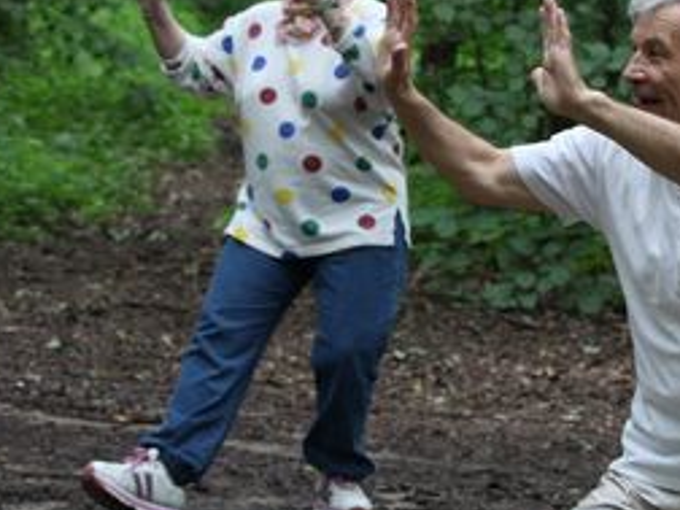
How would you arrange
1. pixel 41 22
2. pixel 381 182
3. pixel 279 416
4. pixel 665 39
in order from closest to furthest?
pixel 665 39
pixel 381 182
pixel 279 416
pixel 41 22

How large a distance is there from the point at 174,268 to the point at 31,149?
4206 mm

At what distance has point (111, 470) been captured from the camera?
8431mm

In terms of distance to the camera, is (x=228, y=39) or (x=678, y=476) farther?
(x=228, y=39)

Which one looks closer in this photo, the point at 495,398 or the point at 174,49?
the point at 174,49

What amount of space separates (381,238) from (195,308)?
5.95 meters

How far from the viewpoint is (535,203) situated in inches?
214

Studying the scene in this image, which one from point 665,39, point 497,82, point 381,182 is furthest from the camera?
point 497,82

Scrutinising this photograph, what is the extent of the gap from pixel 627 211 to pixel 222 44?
11.3 feet

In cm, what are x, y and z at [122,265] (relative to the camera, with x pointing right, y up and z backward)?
(-130, -7, -1577)

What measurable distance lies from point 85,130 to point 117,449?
13.0 metres

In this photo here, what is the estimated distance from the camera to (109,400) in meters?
11.6

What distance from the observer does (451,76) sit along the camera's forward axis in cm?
1515

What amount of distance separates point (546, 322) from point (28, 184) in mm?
4987

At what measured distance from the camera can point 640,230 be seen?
5.18 metres

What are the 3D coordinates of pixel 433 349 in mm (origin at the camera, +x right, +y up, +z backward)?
(478, -485, -13422)

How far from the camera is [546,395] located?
41.1 ft

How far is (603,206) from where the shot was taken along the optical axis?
17.4 ft

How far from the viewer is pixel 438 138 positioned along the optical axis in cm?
533

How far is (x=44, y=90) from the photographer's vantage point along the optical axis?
24.2m

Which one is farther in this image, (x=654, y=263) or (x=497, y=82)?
(x=497, y=82)

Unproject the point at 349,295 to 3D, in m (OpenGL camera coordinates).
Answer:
(0.03, -0.13, -8.43)

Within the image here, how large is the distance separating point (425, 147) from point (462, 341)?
8.40m
